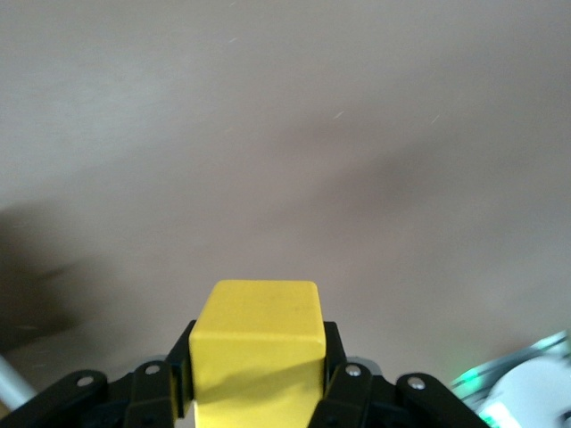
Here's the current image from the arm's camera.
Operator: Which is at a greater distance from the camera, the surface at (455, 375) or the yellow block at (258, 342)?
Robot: the surface at (455, 375)
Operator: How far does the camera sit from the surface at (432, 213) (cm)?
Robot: approximately 46.8 cm
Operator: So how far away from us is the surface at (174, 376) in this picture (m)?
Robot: approximately 0.121 m
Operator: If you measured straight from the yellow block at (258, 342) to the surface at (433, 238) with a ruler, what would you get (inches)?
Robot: approximately 16.5 in
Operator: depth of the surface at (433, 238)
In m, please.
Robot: approximately 0.481 m
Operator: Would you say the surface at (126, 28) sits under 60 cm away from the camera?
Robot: yes
